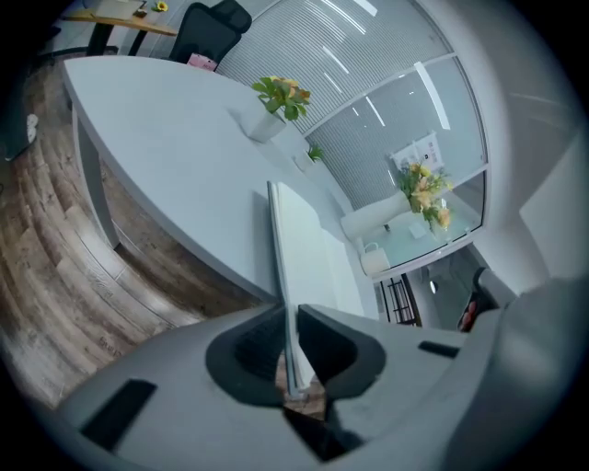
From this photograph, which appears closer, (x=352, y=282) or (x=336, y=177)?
(x=352, y=282)

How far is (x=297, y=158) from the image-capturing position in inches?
14.78

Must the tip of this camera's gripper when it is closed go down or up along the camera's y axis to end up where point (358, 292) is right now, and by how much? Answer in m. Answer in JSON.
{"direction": "down", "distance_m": 0.087}

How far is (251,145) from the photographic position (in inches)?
9.12

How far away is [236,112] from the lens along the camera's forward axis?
0.810 feet

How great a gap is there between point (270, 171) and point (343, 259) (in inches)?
10.13

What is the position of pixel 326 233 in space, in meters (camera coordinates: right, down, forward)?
(0.074, -0.005, 0.301)

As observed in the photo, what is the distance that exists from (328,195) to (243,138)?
1.251 ft

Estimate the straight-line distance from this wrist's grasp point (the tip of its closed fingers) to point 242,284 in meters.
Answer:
0.059

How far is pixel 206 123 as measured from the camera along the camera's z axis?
15.6 cm

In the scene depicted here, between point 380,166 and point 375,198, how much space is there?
29.4cm

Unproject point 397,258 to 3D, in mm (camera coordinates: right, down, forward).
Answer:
(1525, 334, 1739)

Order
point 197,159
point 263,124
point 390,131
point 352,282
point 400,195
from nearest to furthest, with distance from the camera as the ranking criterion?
1. point 197,159
2. point 263,124
3. point 352,282
4. point 400,195
5. point 390,131

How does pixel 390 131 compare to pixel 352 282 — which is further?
pixel 390 131

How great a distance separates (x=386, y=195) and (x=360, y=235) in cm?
99.7

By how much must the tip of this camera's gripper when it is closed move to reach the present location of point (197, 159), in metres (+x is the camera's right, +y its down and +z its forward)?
(-0.114, -0.138, 0.016)

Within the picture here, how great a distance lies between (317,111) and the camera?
2.686ft

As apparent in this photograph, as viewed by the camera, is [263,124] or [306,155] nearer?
[263,124]

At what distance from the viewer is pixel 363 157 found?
97.5 centimetres

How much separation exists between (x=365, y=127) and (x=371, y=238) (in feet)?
6.246

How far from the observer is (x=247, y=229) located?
14.6 centimetres

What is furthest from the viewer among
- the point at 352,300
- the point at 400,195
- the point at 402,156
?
the point at 402,156

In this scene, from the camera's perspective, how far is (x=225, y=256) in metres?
0.113

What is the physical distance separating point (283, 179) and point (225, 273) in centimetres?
22.1

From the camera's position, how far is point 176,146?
0.107 metres

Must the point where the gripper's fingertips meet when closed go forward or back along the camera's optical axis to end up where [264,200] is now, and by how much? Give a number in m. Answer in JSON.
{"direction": "forward", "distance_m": 0.083}

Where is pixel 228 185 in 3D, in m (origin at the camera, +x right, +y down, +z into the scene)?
(-0.075, -0.059, 0.150)
